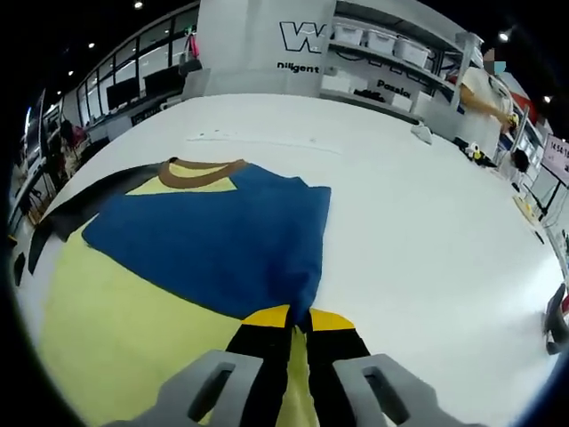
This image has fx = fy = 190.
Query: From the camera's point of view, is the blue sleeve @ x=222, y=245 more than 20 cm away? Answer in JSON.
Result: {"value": false}
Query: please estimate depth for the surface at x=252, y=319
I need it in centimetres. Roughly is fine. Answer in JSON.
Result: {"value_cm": 9}
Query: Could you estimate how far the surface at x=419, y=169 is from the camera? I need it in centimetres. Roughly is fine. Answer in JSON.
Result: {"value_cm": 31}
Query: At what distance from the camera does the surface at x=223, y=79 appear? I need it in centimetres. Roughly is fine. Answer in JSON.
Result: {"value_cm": 74}
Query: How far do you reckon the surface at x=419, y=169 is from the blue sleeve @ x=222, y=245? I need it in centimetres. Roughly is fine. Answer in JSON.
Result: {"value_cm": 37}
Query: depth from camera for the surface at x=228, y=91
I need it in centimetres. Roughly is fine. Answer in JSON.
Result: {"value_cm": 78}
